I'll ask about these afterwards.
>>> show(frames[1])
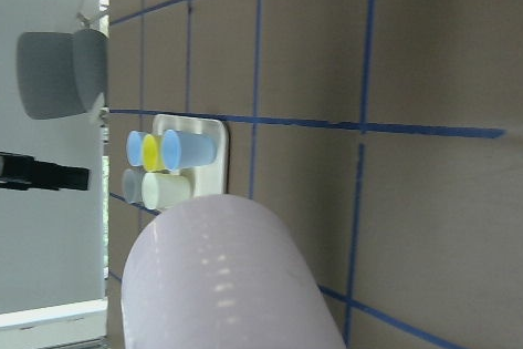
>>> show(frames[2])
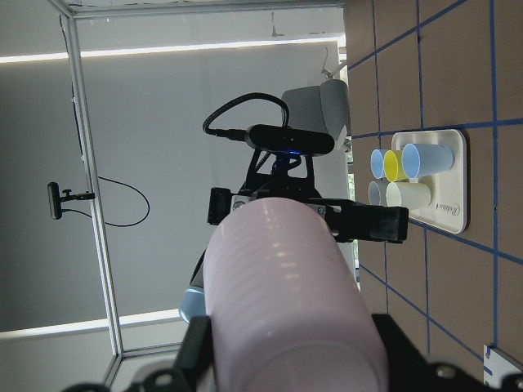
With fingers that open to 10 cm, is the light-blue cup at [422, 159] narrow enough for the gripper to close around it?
yes
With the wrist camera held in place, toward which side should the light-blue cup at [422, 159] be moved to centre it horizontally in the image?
left
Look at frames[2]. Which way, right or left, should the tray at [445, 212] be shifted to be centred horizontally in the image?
left
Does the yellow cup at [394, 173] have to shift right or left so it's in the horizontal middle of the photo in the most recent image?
left
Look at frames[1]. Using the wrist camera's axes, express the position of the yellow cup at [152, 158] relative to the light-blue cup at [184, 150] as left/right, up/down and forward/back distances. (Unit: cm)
left 7.0 cm, down 0.9 cm, forward 11.1 cm
